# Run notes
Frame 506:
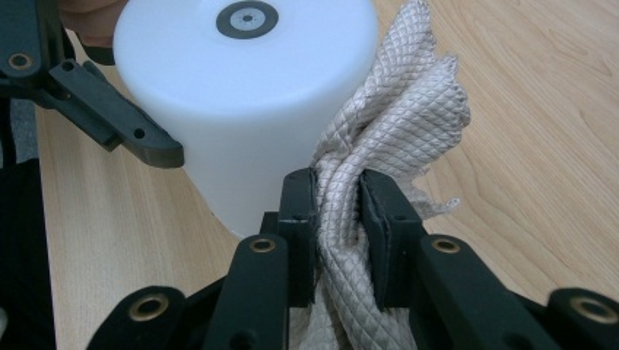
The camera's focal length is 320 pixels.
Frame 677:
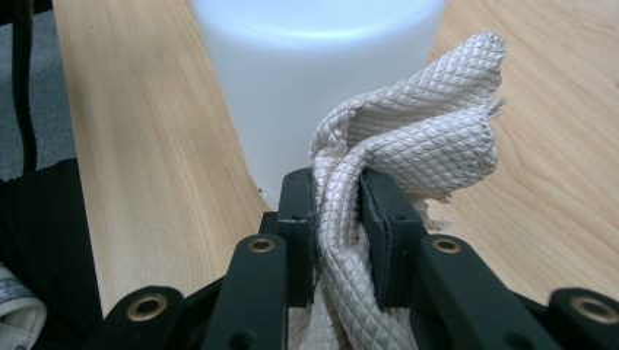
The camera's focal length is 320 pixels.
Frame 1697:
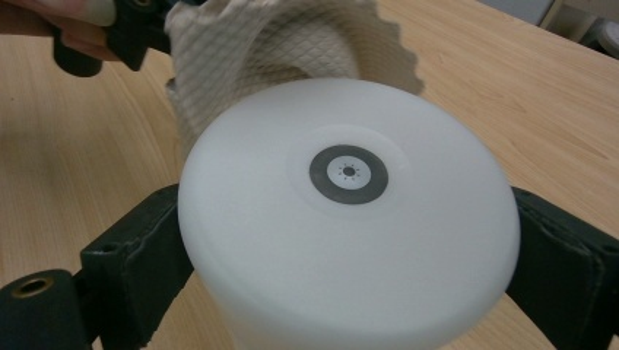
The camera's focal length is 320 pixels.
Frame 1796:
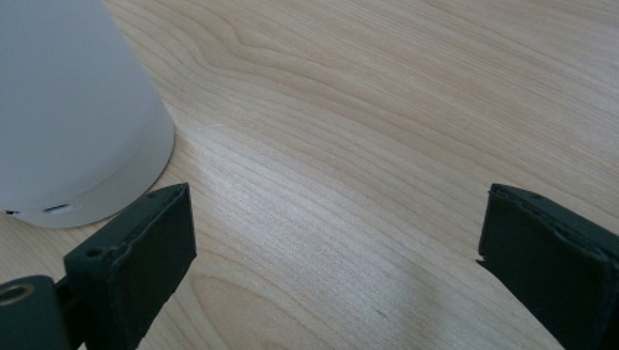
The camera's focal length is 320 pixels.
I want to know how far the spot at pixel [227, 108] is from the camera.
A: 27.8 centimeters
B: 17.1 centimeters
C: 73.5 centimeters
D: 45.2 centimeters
B
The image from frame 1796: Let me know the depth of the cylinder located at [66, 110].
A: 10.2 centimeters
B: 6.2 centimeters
A
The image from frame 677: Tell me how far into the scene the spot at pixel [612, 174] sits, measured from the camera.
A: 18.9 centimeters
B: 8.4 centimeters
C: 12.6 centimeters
A
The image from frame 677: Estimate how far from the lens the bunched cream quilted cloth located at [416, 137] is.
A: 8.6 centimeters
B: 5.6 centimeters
A
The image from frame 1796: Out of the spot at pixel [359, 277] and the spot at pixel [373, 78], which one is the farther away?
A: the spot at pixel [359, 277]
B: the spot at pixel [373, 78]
B
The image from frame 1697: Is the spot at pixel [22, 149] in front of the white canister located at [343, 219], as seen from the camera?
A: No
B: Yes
A
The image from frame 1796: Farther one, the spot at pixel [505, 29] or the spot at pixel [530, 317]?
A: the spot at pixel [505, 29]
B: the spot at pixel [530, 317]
A
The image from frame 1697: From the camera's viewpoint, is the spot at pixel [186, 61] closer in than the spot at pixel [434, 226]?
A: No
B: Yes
A
